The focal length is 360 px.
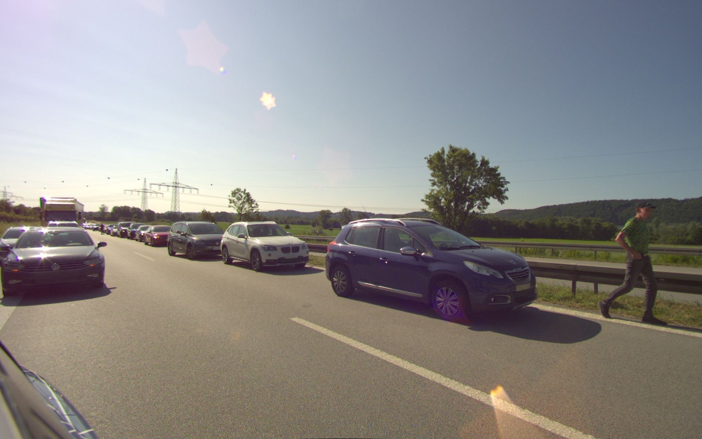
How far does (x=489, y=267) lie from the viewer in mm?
5257

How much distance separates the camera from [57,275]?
7.60 m

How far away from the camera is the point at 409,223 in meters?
6.51

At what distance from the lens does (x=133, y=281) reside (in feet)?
31.2

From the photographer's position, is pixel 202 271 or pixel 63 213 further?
pixel 63 213

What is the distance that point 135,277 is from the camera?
10.3 meters

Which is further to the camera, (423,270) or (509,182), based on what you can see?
(509,182)

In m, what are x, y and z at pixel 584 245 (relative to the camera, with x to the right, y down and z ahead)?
(11.94, 1.32, 18.25)

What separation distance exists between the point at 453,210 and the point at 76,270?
25.8 meters

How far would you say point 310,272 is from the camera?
36.5 ft

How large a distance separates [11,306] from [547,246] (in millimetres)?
21311

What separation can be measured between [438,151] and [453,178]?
5.18 m

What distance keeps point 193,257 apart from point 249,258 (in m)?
4.97

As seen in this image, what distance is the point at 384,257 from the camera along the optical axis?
256 inches

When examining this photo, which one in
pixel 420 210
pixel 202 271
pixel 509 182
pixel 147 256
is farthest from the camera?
pixel 420 210

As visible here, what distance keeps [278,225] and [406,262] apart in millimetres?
8010

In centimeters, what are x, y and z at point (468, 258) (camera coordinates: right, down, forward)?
(180, 57, 532)

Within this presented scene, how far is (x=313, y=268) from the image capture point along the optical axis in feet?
39.3

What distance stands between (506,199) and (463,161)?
15.9 feet

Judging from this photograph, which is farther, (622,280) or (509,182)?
(509,182)

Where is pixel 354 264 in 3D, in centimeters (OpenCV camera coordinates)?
(18, 87, 700)

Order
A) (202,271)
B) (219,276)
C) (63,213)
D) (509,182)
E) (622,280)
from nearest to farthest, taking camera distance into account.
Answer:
(622,280) → (219,276) → (202,271) → (509,182) → (63,213)

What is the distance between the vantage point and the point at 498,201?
29.5 metres
